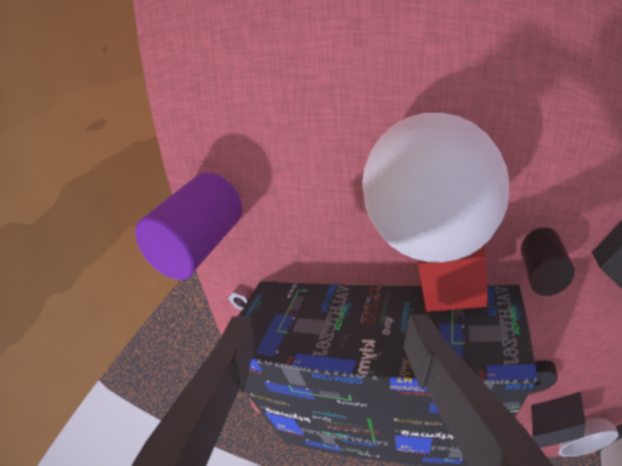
the block located at [558, 420] L-R distance from jaws (centimeters; count right as positive): 23.9
the box located at [362, 369] lateral offset from jaws (centimeters; use signs: + is right): 1.9
depth at the ball (centimeters): 10.5
the point at [348, 398] alignment move from the gripper axis (centimeters; use signs: + is right and up): [1.3, -6.0]
horizontal and vertical TCP correction for the cylinder located at [188, 225] (centimeters; count right and up as positive): [-7.9, 4.7]
TCP correction for the point at [508, 114] (centimeters; positive means right and up): [9.0, 11.2]
